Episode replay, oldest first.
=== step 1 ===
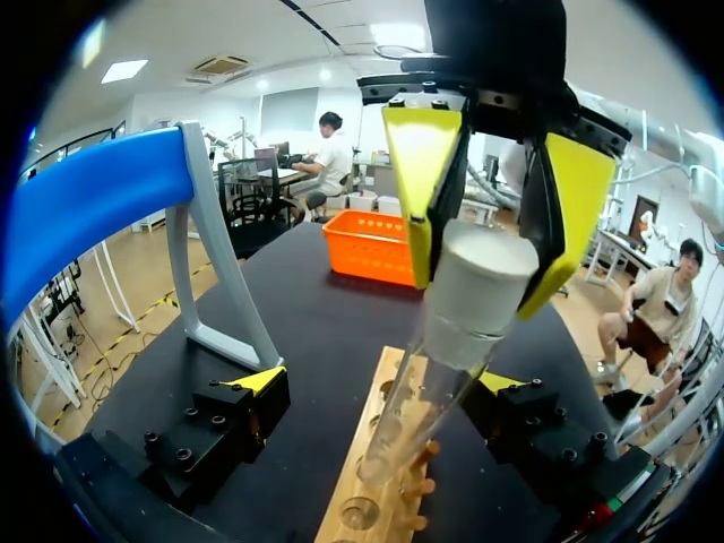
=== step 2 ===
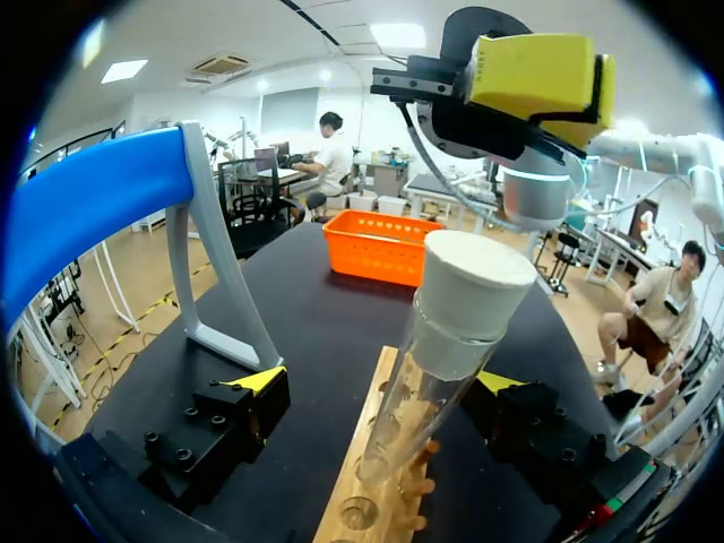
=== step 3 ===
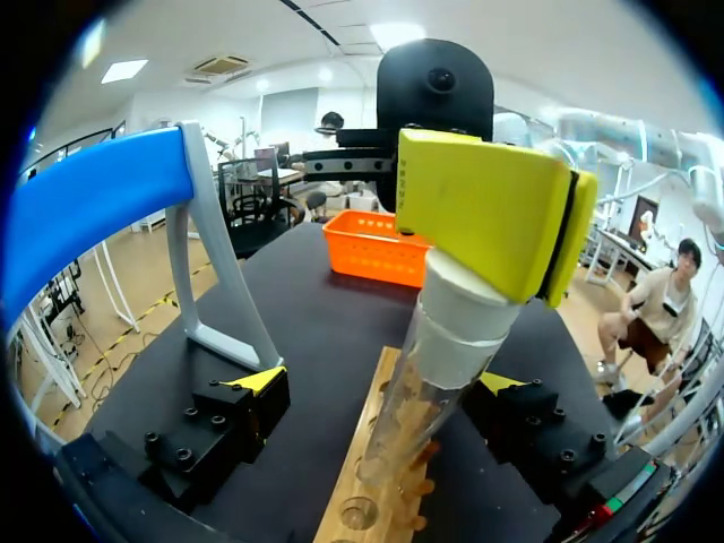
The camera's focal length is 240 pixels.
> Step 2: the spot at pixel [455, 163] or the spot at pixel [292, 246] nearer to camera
the spot at pixel [292, 246]
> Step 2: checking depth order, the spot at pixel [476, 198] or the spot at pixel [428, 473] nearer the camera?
the spot at pixel [428, 473]
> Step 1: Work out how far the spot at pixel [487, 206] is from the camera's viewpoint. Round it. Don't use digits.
one hundred fifty centimetres
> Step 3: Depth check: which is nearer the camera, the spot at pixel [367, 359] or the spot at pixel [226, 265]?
the spot at pixel [226, 265]
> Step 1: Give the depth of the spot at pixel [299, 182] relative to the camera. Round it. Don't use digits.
two hundred twenty-five centimetres
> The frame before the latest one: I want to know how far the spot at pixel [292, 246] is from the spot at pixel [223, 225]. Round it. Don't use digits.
thirty-eight centimetres
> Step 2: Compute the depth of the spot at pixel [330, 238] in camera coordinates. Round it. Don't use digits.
forty-one centimetres
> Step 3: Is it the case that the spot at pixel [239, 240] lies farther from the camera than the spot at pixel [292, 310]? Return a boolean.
true
